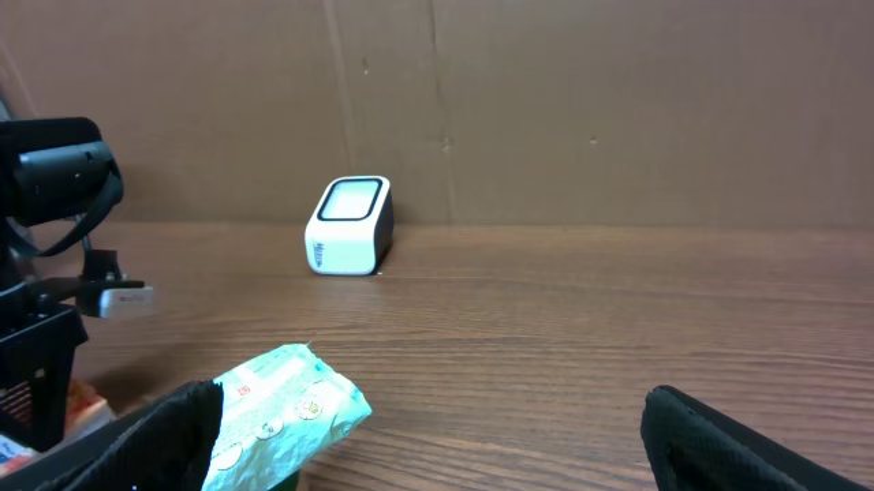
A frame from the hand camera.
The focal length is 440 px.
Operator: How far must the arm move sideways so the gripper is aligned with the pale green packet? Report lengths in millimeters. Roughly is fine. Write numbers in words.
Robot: Left: sixty-eight millimetres
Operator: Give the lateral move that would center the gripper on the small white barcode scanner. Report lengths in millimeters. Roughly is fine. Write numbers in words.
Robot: Left: one hundred millimetres
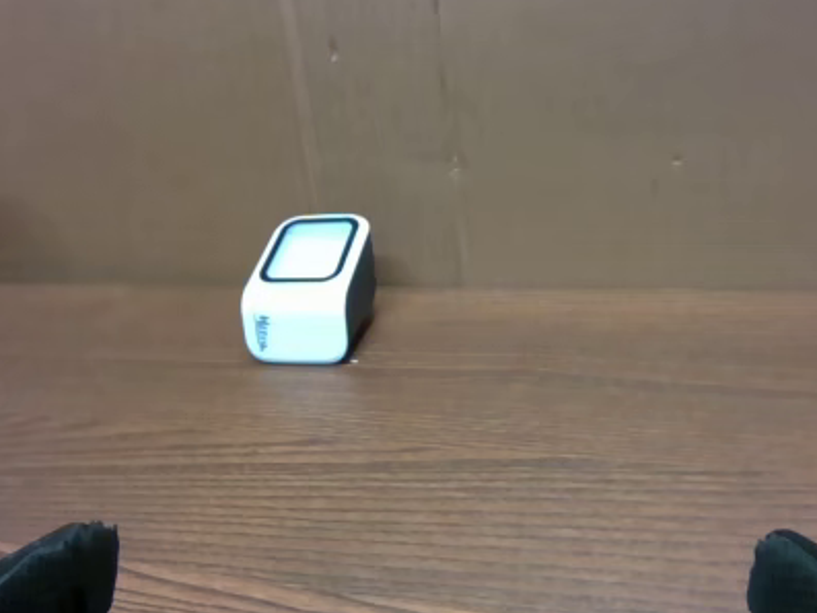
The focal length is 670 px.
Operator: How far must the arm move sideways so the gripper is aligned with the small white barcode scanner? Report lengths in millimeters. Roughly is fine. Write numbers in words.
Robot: Left: one hundred millimetres
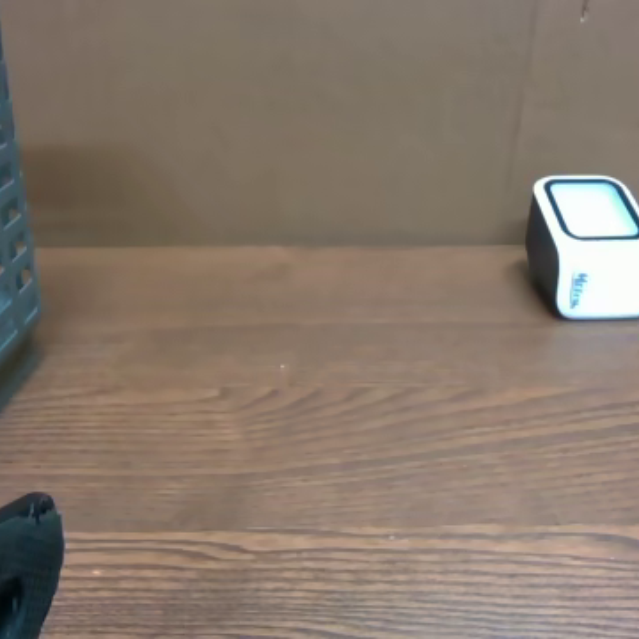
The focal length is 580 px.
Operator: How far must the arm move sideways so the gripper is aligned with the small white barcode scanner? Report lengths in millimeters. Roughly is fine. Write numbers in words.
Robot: Right: one hundred ninety-two millimetres
